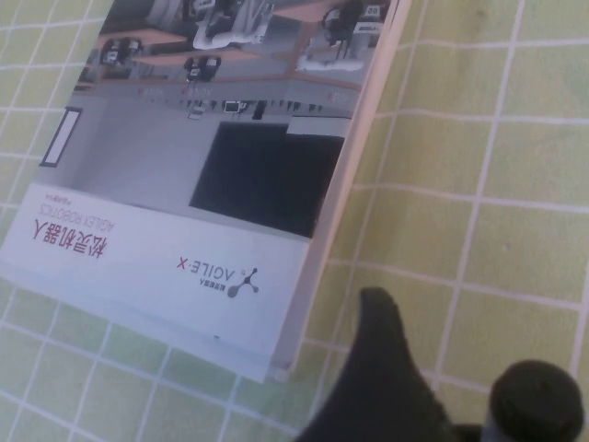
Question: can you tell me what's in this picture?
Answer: a printed booklet or box with robot pictures and a logo lies on a checked surface, with blurry dark gripper parts at the bottom edge.

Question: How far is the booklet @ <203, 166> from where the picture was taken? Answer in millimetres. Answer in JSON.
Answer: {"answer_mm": 294}

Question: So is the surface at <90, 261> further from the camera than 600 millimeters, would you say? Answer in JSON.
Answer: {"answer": false}

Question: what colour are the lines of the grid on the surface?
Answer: whitish

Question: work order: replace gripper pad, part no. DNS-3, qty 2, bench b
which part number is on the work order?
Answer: DNS-3

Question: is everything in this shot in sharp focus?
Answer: no, it's a bit soft overall and the dark shape at the bottom is blurry.

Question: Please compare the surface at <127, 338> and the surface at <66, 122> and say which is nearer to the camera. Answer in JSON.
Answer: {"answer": "surface at <127, 338>"}

